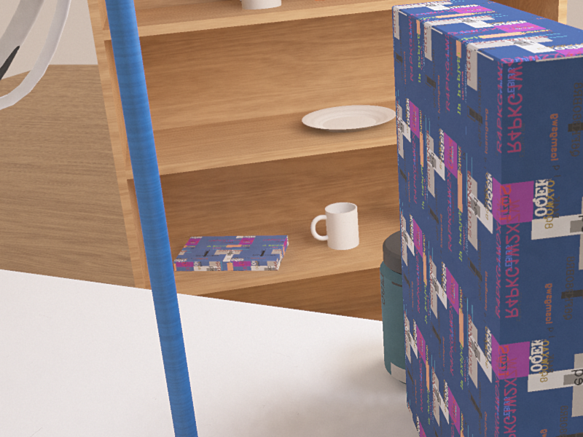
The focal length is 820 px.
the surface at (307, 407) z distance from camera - 60.4 centimeters.
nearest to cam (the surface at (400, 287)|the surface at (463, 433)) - The surface at (463, 433).
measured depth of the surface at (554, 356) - 35.9 centimeters.
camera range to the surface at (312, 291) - 206.2 centimeters.
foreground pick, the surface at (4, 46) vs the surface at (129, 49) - The surface at (129, 49).
